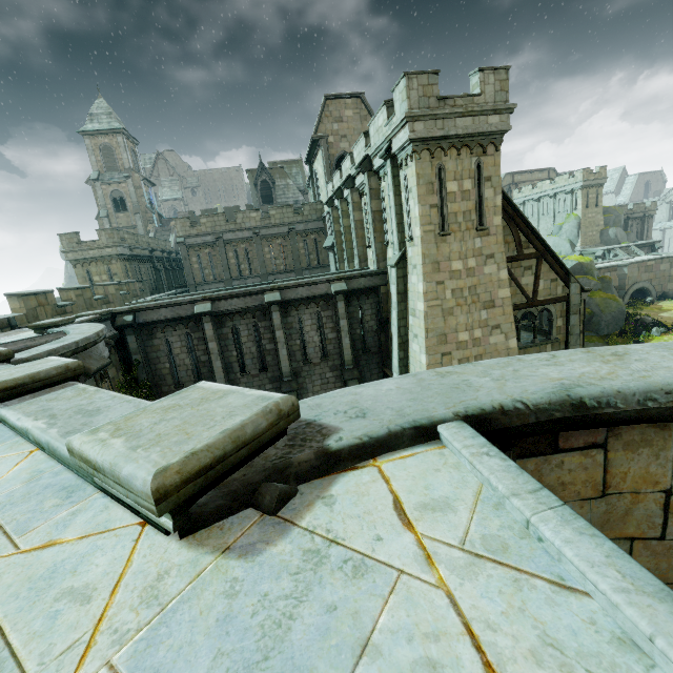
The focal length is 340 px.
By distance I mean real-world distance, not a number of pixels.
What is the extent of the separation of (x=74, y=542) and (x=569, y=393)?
2.88 m

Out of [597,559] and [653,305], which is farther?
[653,305]

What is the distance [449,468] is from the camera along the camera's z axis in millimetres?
1790

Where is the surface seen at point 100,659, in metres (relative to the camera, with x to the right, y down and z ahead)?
(-0.77, 1.06, 1.10)

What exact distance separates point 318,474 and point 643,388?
2.08 metres

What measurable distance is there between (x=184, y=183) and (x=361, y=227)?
237 feet

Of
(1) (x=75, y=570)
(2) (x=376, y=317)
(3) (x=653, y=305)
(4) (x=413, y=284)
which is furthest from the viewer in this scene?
(3) (x=653, y=305)

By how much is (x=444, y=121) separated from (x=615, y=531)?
13.3 meters

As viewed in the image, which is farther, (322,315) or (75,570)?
(322,315)

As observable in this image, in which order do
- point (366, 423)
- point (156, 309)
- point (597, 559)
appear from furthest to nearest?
1. point (156, 309)
2. point (366, 423)
3. point (597, 559)

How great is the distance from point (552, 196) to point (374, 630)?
2530 inches

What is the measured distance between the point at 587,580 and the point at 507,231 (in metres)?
17.5

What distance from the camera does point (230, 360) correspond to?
16.9 meters

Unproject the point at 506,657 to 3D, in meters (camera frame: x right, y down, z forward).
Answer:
(0.48, 0.92, 0.96)

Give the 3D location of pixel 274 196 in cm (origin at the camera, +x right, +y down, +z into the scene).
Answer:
(-846, -1931, 4628)

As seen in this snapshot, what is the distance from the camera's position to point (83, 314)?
13.8 metres

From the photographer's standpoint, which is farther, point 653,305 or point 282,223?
point 653,305

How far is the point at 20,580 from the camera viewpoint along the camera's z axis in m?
1.46

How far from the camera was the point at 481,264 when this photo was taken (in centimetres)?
1355

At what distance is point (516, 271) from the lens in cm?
1644

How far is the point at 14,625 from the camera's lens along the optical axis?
1.26 m

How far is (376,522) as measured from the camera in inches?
59.2

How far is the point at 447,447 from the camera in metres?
1.97
